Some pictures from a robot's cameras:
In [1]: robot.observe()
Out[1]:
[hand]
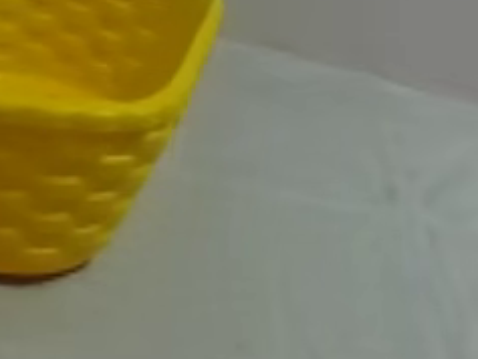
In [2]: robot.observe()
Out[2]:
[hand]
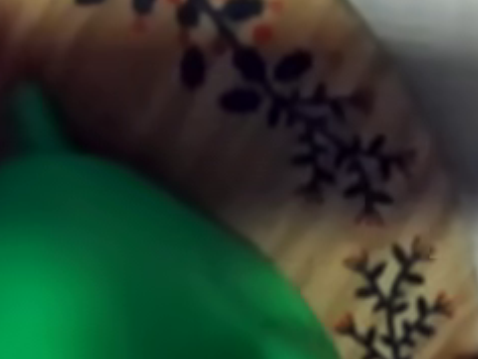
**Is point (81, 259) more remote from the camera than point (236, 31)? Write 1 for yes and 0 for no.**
0

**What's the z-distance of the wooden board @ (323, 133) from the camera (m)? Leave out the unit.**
0.15

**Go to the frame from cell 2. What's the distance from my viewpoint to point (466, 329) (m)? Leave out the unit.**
0.16

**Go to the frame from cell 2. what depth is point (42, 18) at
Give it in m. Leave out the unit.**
0.15

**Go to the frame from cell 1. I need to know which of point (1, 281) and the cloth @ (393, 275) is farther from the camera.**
cloth @ (393, 275)

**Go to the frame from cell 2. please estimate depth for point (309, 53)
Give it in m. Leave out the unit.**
0.15

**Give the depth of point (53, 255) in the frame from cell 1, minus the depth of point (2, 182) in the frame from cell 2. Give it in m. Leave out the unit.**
0.25

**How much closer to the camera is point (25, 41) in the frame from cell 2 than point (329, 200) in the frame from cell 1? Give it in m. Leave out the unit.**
0.38

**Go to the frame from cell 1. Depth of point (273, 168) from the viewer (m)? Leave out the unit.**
0.55

